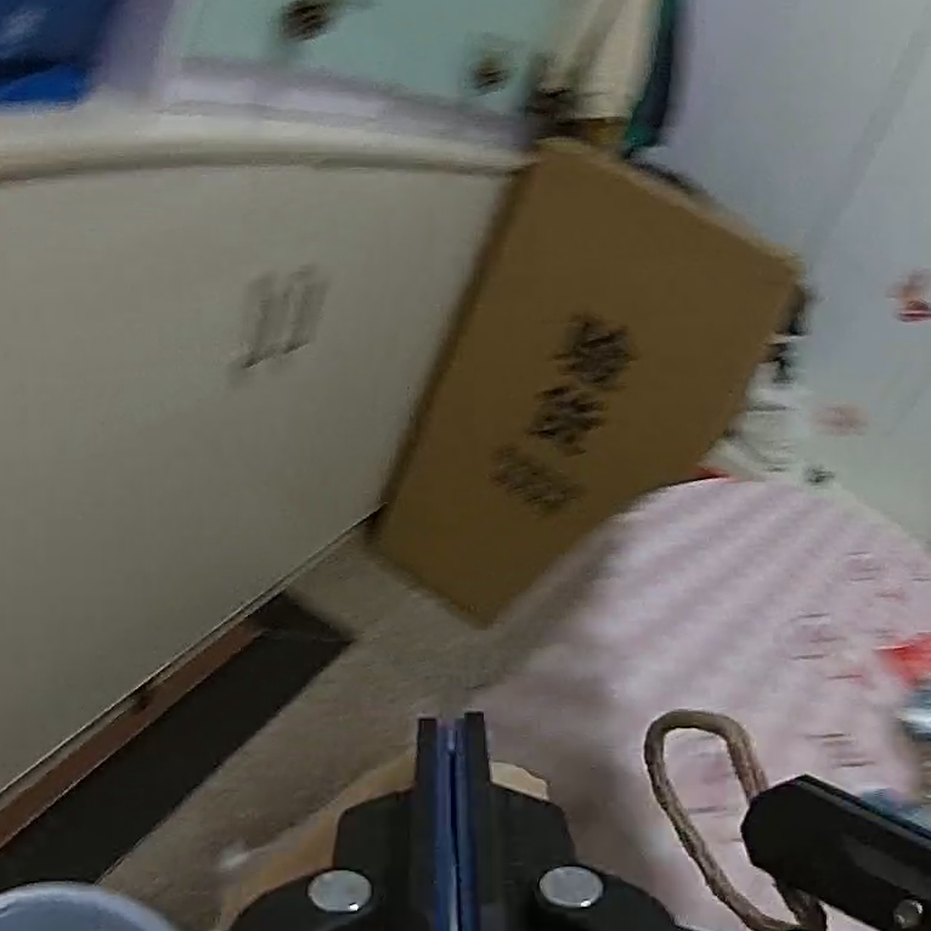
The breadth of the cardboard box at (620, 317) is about 44.1 centimetres.
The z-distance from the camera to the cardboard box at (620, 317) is 106.4 centimetres.
